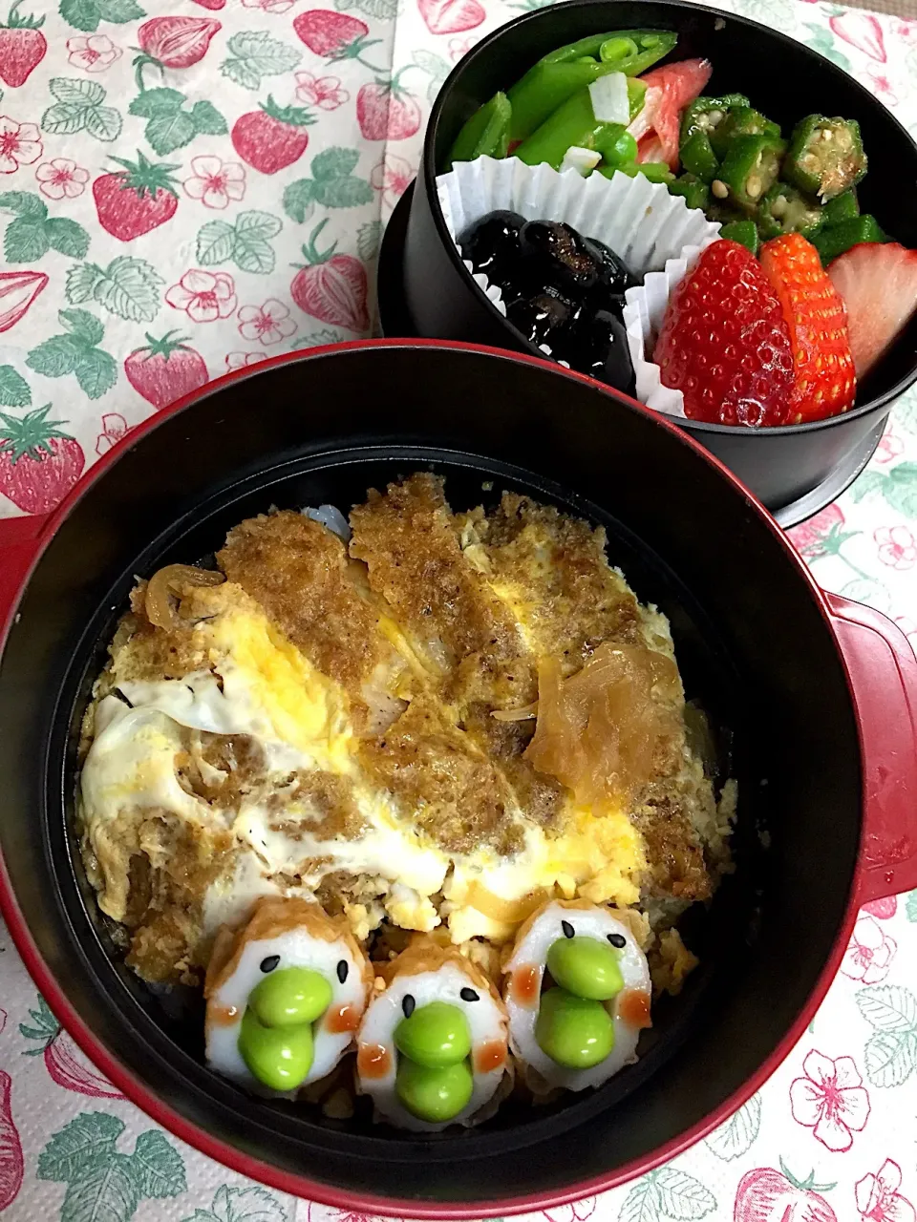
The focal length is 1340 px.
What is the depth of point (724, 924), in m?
0.23
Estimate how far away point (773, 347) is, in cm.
25.4
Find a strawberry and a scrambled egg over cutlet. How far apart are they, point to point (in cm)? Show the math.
Strawberry: at (812, 328), depth ≈ 26.3 cm
Scrambled egg over cutlet: at (387, 733), depth ≈ 22.2 cm
Difference in the image plane ≈ 11.1 cm
Depth difference = 26.3 - 22.2 = 4.1 cm
Total distance = √(difference in the image plane² + depth difference²) = √(11.1² + 4.1²) = 11.8 cm
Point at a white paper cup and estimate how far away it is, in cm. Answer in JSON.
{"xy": [606, 221], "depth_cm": 28.1}
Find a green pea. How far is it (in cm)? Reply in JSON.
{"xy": [573, 1029], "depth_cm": 20.0}
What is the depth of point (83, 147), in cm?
28.2
